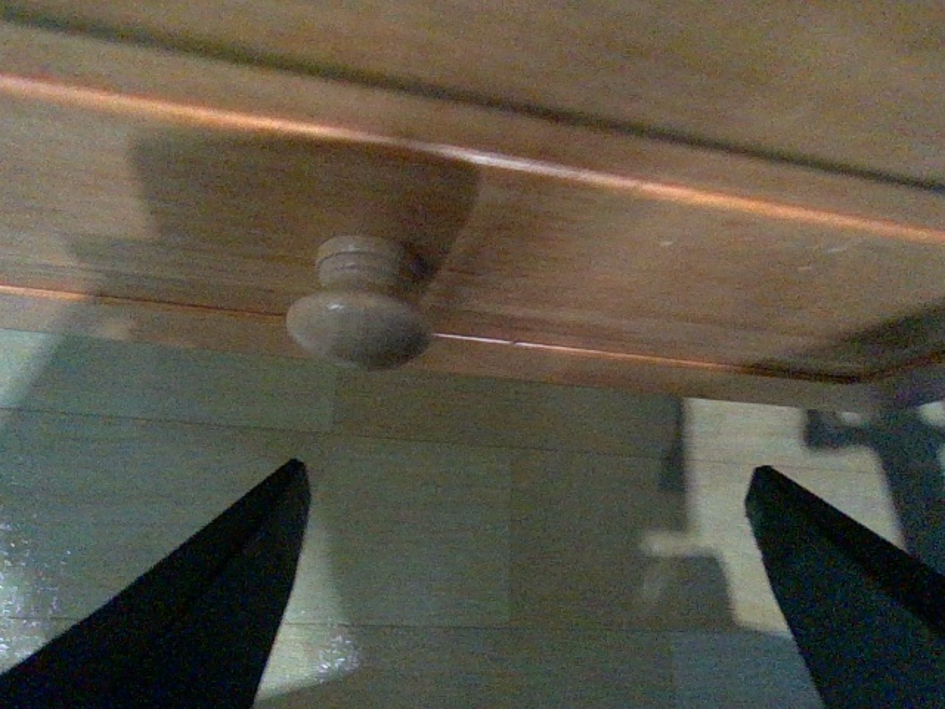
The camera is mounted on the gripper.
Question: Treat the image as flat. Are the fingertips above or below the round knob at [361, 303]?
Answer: below

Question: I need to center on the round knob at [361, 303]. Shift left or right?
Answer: left

